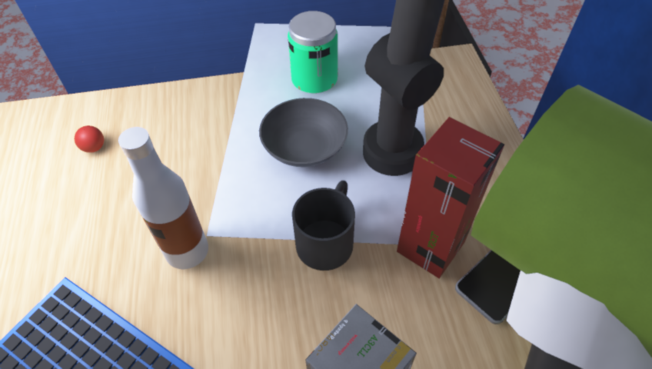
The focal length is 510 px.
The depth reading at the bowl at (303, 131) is 82.4 centimeters.
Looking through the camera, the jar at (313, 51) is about 80.4 centimeters away.
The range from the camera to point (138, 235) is 71.7 centimeters.
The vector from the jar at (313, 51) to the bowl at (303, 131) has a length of 12.7 centimeters.
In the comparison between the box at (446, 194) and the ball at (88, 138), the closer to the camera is the box.
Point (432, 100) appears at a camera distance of 86.9 centimeters.
